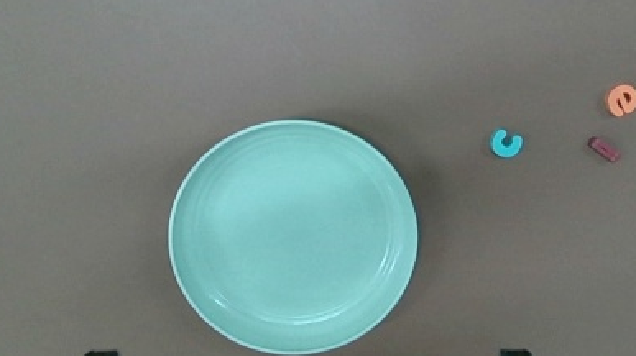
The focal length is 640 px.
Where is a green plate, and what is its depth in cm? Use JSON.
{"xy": [293, 235], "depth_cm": 52.7}
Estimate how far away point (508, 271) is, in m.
0.55
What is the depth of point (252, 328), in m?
0.53
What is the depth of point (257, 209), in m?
0.52
